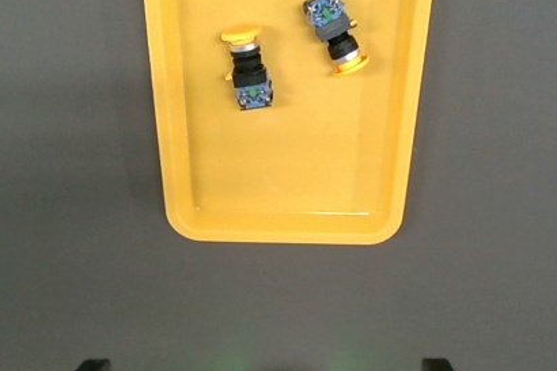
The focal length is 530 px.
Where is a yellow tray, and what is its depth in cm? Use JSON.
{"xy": [307, 169], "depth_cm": 59.9}
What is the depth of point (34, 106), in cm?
56.7
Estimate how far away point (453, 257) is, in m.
0.65
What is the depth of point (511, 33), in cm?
52.7
